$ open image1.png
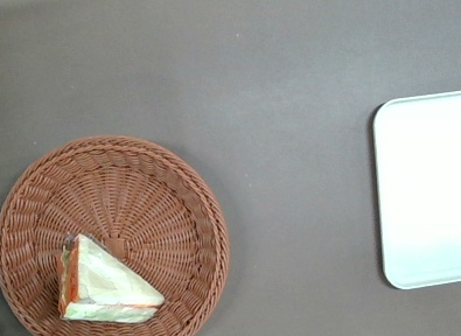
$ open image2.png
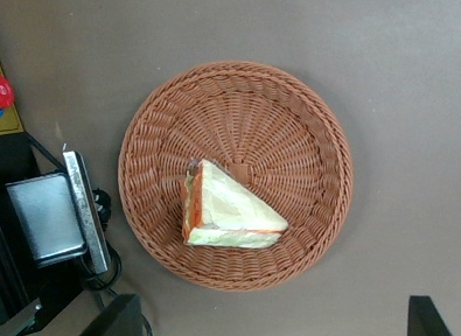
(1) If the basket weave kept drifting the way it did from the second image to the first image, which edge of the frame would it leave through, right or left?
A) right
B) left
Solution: B)
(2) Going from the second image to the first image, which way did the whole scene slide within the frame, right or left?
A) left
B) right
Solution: A)
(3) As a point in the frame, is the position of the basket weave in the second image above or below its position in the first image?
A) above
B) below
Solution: A)
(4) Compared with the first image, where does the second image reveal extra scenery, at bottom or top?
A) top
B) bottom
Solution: B)
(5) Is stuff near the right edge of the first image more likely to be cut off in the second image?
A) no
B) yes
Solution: B)
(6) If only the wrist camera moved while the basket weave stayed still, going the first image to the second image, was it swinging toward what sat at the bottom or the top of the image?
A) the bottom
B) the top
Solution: A)
